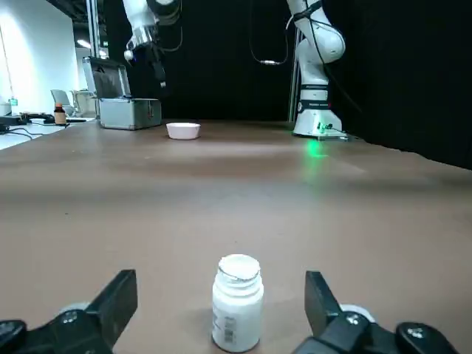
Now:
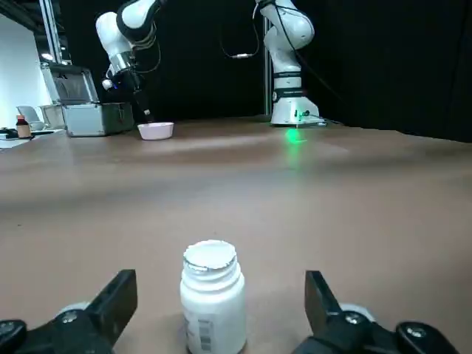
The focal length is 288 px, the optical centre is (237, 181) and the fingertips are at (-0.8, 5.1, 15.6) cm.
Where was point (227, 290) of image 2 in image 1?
[250, 297]
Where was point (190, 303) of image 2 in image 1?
[220, 303]
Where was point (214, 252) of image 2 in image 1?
[243, 265]
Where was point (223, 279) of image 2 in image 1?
[248, 288]
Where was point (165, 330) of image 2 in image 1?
[191, 323]
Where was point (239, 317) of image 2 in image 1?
[257, 318]
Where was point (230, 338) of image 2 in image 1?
[248, 334]
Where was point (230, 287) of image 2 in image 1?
[252, 295]
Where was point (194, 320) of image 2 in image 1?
[221, 316]
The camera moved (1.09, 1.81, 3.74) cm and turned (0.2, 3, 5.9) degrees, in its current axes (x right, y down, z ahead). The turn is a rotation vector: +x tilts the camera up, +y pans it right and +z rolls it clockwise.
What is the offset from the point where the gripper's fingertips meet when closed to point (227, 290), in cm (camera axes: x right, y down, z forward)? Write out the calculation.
Same point in image 1: (250, 297)
Lens distortion: small
Corrected for the turn = (250, 297) rotated by (-0.2, -3, -5.9) degrees = (247, 297)
Disparity in x = 247 − 227 = 20 px
Pixels from centre = 247 − 237 = 10 px
Depth = (focal length × move right − pixels from centre × move ahead) ÷ disparity = (288 × 1.09 − 10 × 3.74) ÷ 20 = (313.92 − 37.4) ÷ 20 = 276.52 ÷ 20 = 13.8 cm
Right of the camera = (x − centre x) × depth ÷ focal length = (227 − 237) × 13.8 ÷ 288 = -0.5 cm
Down from the camera = (y − centre y) × depth ÷ focal length = (290 − 181) × 13.8 ÷ 288 = 5.2 cm
Offset = (right, down, depth) − fingertips = (-0.5, 5.2, 13.8) − (-0.8, 5.1, 15.6) = (0.3, 0.1, -1.8) cm
Is that point where the fingertips would close? yes
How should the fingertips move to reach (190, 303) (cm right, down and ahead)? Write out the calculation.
Same point in image 1: (220, 303)
Lens distortion: small
Corrected for the turn = (220, 303) rotated by (-0.2, -3, -5.9) degrees = (218, 306)
Disparity in x = 218 − 190 = 28 px
Pixels from centre = 218 − 237 = -19 px
Depth = (focal length × move right − pixels from centre × move ahead) ÷ disparity = (288 × 1.09 − (-19) × 3.74) ÷ 28 = (313.92 − (-71.06)) ÷ 28 = 384.98 ÷ 28 = 13.7 cm
Right of the camera = (x − centre x) × depth ÷ focal length = (190 − 237) × 13.7 ÷ 288 = -2.2 cm
Down from the camera = (y − centre y) × depth ÷ focal length = (303 − 181) × 13.7 ÷ 288 = 5.8 cm
Offset = (right, down, depth) − fingertips = (-2.2, 5.8, 13.7) − (-0.8, 5.1, 15.6) = (-1.4, 0.7, -1.9) cm
Is that point where the fingertips would close? yes
